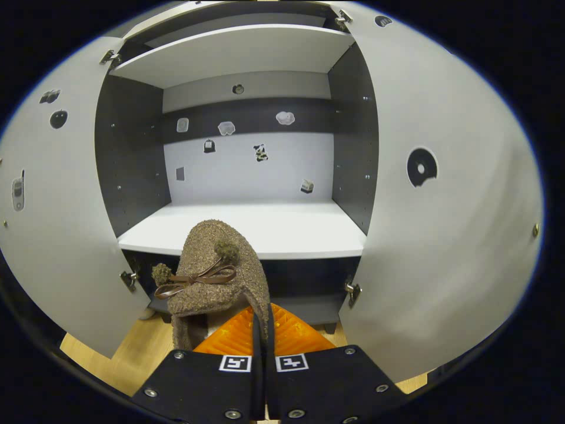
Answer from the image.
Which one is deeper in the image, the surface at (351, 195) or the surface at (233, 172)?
The more distant is the surface at (233, 172).
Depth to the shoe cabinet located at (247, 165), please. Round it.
Maybe 51 centimetres.
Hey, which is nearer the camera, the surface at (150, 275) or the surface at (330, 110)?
It looks like the surface at (150, 275) is nearer.
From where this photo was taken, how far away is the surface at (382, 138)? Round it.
The surface at (382, 138) sits about 21 centimetres away.
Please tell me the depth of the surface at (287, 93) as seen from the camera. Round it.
It's roughly 43 centimetres from the lens.
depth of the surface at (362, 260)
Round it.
Approximately 29 centimetres.
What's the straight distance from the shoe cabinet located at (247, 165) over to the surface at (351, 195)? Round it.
About 29 centimetres, straight-line.
